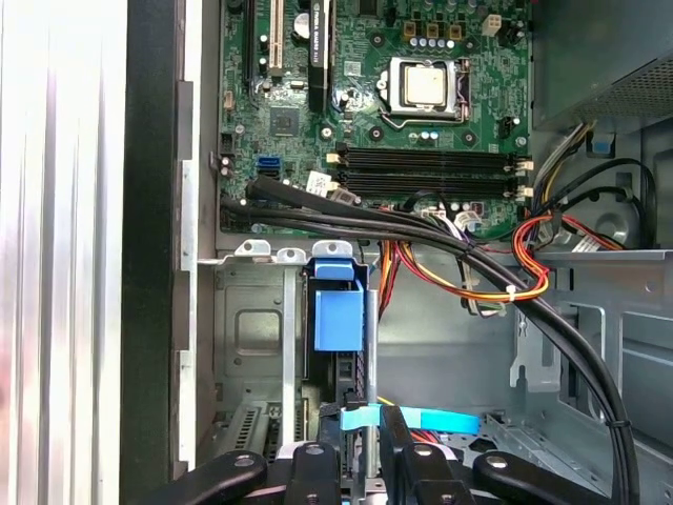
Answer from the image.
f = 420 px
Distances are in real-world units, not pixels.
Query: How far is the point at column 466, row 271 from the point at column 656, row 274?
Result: Around 10.2 centimeters.
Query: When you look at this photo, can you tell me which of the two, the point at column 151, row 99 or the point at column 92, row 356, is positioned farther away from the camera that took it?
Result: The point at column 92, row 356.
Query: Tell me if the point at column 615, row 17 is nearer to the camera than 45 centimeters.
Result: Yes.
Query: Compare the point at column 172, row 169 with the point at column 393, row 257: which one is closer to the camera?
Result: The point at column 172, row 169.
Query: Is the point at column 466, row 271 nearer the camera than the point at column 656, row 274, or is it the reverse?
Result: The point at column 656, row 274.
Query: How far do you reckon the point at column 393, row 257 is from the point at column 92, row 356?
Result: Around 24.4 centimeters.
